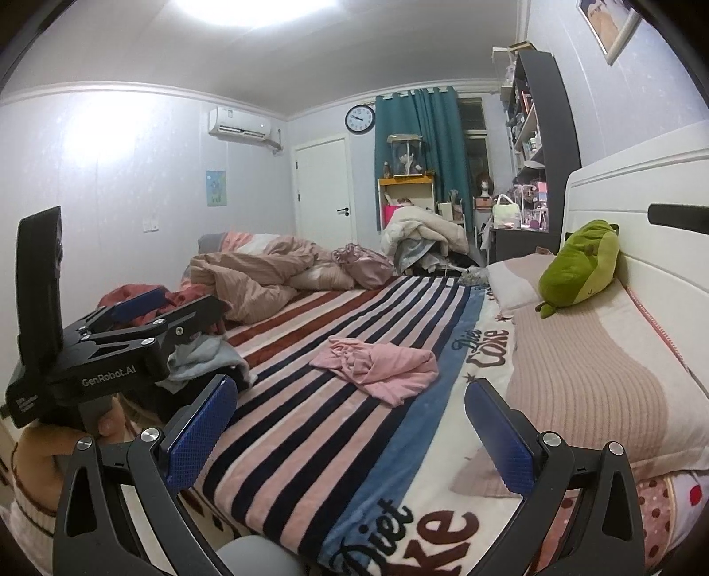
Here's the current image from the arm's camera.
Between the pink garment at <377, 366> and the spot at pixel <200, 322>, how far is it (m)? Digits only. 0.45
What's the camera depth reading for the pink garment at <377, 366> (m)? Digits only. 0.55
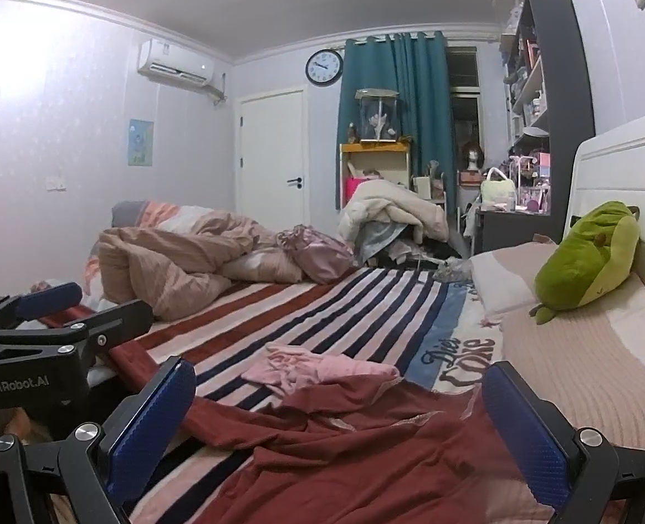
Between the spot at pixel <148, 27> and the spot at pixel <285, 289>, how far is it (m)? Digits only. 2.92
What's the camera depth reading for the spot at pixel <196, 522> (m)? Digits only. 0.29
